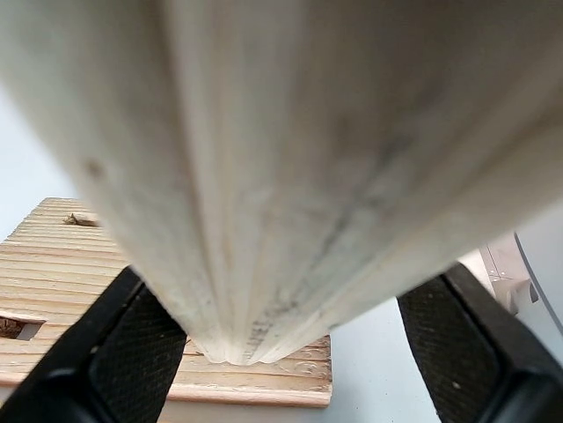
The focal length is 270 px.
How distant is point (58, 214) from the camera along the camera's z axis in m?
0.163

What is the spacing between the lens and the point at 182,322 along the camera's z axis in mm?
75

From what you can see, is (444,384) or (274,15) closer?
(274,15)

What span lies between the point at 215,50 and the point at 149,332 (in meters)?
0.062

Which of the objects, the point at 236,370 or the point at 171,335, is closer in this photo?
the point at 171,335

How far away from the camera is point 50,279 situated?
5.16 inches

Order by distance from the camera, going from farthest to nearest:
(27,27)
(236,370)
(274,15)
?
(236,370)
(27,27)
(274,15)

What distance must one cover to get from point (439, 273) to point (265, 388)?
0.085 metres

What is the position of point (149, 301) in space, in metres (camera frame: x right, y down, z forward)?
(-0.034, 0.018, 0.064)

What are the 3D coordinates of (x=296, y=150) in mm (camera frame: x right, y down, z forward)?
(1, -11, 38)

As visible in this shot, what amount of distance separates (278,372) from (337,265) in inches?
3.17

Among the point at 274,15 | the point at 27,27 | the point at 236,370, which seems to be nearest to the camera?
the point at 274,15

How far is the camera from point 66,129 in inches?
1.77

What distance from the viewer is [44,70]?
51mm

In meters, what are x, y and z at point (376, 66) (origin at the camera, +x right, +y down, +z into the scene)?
(0.011, -0.020, 0.033)

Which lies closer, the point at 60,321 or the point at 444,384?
the point at 444,384

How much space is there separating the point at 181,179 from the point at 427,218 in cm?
4.2

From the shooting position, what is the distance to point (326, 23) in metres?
0.030

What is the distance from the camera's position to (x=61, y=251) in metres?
0.144

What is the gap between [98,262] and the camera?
0.140 meters

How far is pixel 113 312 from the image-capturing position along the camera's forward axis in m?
0.058

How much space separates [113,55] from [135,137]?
0.40 inches

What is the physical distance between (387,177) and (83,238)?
17.2 cm
